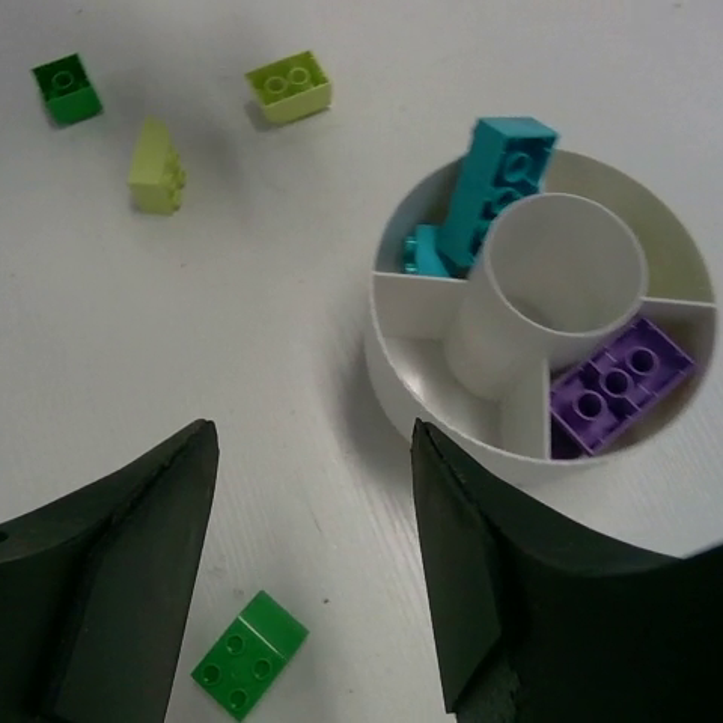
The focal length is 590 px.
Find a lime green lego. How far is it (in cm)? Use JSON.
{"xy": [292, 86], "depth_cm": 37.5}
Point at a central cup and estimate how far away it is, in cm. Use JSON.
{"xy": [559, 274], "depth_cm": 25.9}
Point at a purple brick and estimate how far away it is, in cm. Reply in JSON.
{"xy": [600, 398], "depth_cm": 24.3}
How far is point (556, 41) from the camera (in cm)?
41.3
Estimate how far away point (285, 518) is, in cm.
30.8
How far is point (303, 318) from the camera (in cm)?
34.4
